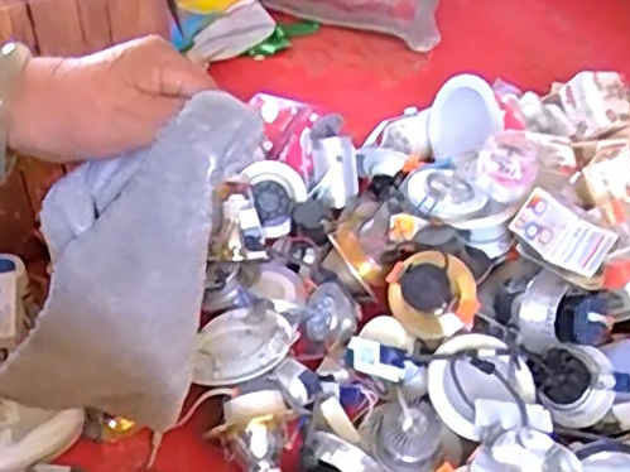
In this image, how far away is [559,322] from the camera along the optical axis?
30.03 inches

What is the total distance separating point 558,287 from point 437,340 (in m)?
0.131

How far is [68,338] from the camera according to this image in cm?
43.9

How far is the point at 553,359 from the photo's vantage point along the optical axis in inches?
30.42

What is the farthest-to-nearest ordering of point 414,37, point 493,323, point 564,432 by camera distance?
point 414,37, point 493,323, point 564,432

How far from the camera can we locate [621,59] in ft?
5.221

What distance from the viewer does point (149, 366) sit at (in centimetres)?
43.8

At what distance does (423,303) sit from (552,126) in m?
0.469

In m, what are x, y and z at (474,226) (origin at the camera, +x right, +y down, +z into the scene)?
(0.173, -0.010, 0.847)

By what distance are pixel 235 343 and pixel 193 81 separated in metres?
0.468

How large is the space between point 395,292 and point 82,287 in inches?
18.81

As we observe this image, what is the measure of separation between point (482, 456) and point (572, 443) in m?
0.086

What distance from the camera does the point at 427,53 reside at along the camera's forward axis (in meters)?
1.485

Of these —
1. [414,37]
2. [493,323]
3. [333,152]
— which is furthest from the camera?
[414,37]

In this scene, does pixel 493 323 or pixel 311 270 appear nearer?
pixel 493 323

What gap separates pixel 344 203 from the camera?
1027mm

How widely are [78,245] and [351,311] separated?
1.655 feet

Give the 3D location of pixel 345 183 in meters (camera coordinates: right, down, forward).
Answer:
(0.040, -0.070, 1.033)

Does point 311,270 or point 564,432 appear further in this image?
point 311,270

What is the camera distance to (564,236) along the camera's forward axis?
2.418ft

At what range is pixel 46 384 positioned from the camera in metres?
0.450

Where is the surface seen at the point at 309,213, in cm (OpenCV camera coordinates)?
(-0.7, -2.8, 99.6)

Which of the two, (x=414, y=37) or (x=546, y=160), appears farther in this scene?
(x=414, y=37)
